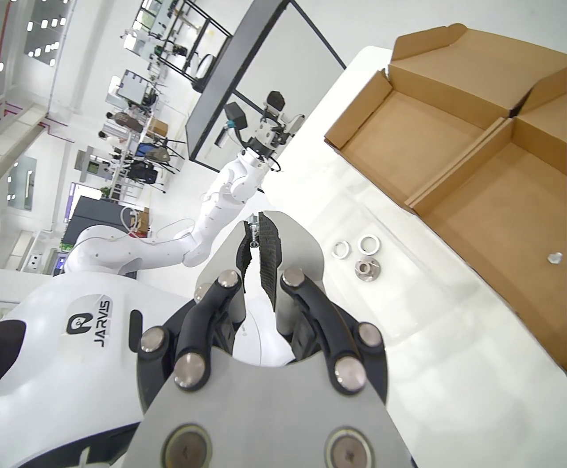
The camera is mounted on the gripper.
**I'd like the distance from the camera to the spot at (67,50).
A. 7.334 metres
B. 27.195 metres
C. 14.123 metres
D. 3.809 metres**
D

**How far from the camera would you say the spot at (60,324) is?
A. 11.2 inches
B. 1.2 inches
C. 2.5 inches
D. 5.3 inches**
A

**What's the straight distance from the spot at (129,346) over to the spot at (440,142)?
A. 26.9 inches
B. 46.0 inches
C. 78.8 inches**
A

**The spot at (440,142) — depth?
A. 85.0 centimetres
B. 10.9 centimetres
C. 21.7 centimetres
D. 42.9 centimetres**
D

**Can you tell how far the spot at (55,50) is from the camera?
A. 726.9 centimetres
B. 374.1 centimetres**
B

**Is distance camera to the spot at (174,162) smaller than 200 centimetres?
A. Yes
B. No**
B

